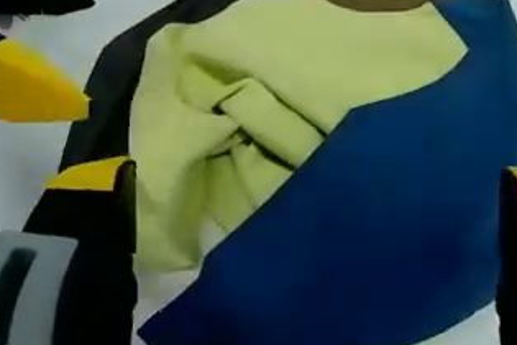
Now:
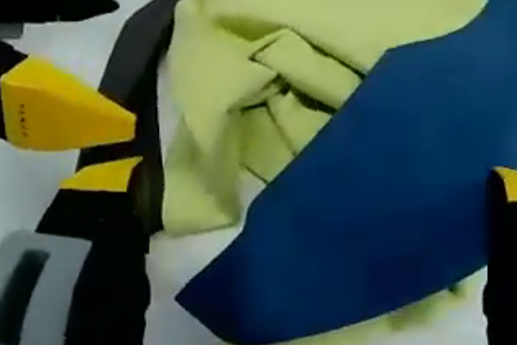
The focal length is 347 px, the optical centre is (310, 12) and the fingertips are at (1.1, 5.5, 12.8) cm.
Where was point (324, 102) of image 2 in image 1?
[284, 160]
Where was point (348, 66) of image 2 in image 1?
[311, 123]
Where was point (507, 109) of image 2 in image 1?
[480, 169]
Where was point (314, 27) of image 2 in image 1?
[282, 75]
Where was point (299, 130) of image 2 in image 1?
[259, 186]
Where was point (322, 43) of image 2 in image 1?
[287, 96]
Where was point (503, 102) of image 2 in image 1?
[475, 162]
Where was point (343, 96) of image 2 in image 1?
[305, 154]
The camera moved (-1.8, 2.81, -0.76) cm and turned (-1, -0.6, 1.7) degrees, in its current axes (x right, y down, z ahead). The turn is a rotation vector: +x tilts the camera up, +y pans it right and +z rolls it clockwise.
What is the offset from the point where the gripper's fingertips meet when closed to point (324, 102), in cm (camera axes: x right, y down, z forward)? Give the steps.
Match in image 1: (284, 160)
Lens distortion: too large to triangulate
Depth by eye ~ 18.9 cm
Right of the camera = (x - centre x) * depth / focal length = (324 - 310) * 18.9 / 347 = 0.8 cm
Down from the camera = (y - centre y) * depth / focal length = (102 - 12) * 18.9 / 347 = 4.9 cm
Offset = (right, down, depth) - fingertips = (0.8, 4.9, 18.9) - (1.1, 5.5, 12.8) = (-0.3, -0.6, 6.1) cm
Would closing now pinch that exact spot? no
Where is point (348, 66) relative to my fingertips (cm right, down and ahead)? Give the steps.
Match in image 1: (311, 123)
Lens distortion: small
With the camera's turn undone = (311, 123) rotated by (1, 0.6, -1.7) degrees = (318, 116)
Parallax in y = 116 - 66 = 50 px
Pixels from centre = 116 - 12 = 104 px
Depth = (focal length * move down - pixels from centre * move ahead) / parallax = (347 * 2.81 - 104 * (-0.76)) / 50 = (975.07 - (-79.04)) / 50 = 1054.11 / 50 = 21.1 cm
Right of the camera = (x - centre x) * depth / focal length = (348 - 310) * 21.1 / 347 = 2.3 cm
Down from the camera = (y - centre y) * depth / focal length = (66 - 12) * 21.1 / 347 = 3.3 cm
Offset = (right, down, depth) - fingertips = (2.3, 3.3, 21.1) - (1.1, 5.5, 12.8) = (1.2, -2.2, 8.3) cm
Would closing now pinch that exact spot? no
